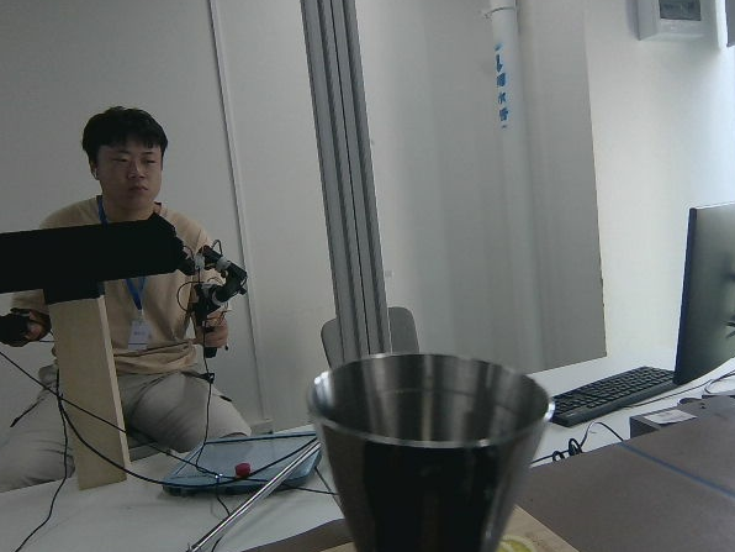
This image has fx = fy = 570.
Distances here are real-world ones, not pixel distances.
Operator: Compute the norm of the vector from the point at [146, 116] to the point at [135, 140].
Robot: About 0.07 m.
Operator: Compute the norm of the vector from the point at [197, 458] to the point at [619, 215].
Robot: About 2.01 m.
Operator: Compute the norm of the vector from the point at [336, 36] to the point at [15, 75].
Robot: About 2.15 m.
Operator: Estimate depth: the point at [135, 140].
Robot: About 1.48 m.
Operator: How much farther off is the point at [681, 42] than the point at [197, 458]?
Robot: About 1.34 m.
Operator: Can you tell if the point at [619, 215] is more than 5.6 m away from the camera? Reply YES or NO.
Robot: NO.
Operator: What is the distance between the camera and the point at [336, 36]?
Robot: About 0.69 m.
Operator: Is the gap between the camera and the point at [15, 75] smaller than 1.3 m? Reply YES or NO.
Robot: NO.
